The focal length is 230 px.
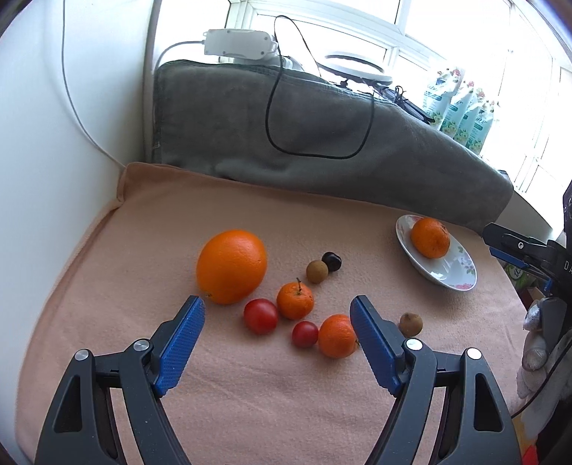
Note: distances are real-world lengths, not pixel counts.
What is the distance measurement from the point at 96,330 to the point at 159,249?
0.122 m

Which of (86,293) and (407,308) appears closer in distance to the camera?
(86,293)

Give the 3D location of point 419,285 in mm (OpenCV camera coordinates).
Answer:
(198, 76, 288)

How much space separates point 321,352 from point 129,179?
13.61 inches

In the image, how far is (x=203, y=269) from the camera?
191mm

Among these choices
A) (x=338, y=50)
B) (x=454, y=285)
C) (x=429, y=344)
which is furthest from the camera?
(x=338, y=50)

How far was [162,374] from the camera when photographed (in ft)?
0.191

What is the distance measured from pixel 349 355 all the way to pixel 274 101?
0.321 metres

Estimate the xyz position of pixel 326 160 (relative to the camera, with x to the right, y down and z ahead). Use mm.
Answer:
(63, -112, 340)

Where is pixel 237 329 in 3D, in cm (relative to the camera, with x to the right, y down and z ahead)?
(-4.4, 8.9, 19.2)

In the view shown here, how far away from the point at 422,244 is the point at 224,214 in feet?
1.023

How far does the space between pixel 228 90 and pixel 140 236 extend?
0.773 ft

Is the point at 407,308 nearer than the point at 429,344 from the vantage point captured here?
No

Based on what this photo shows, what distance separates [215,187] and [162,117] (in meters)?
0.150

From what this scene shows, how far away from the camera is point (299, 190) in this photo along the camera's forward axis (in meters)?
0.371

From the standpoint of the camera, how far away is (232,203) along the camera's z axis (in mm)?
333

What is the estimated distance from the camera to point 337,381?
16.8cm

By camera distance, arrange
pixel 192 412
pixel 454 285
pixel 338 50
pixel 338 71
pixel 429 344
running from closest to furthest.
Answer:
pixel 192 412, pixel 429 344, pixel 454 285, pixel 338 71, pixel 338 50

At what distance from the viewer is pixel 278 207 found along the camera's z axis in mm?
349

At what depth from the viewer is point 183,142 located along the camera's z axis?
322 mm

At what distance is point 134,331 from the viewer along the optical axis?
15.7cm

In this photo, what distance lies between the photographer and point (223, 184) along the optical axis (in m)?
0.353

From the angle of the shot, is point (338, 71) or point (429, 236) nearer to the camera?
point (429, 236)
